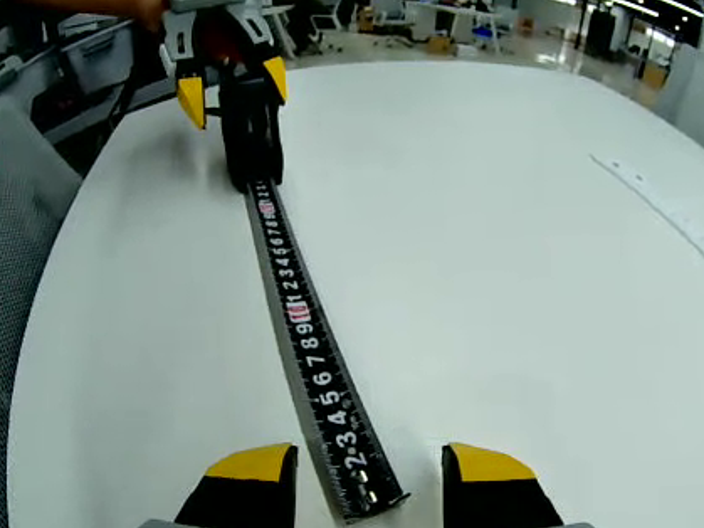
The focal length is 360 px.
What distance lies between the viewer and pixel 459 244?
22.5 cm

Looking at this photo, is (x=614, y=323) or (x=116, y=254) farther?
(x=116, y=254)

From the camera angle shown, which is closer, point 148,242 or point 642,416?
point 642,416

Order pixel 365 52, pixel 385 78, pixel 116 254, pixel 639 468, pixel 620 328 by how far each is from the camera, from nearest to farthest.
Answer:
pixel 639 468
pixel 620 328
pixel 116 254
pixel 385 78
pixel 365 52

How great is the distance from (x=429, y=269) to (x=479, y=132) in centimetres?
23.1

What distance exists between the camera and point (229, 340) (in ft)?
0.583

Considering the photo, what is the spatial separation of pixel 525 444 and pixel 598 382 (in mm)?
59

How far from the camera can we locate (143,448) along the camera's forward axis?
13.2 centimetres

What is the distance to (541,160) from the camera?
312 mm

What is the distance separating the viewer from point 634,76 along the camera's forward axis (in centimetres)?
352.6

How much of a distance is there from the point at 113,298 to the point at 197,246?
0.233 ft

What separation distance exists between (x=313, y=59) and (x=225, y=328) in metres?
4.133

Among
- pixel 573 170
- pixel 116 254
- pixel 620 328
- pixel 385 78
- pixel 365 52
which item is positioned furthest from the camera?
pixel 365 52

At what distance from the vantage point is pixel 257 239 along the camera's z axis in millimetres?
232

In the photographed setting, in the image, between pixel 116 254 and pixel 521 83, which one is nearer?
pixel 116 254

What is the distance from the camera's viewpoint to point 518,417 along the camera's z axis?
14.2 cm

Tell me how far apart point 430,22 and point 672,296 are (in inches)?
200.16

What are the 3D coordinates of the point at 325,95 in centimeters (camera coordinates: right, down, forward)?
(-4.1, -24.1, 46.7)

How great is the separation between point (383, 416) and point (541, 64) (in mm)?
4867

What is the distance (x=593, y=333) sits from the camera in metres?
0.171

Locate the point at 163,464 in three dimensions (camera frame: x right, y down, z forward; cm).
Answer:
(-8.7, 9.1, 12.8)

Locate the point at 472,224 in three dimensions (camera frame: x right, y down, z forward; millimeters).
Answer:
(85, -28, 239)

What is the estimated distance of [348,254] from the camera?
0.728ft
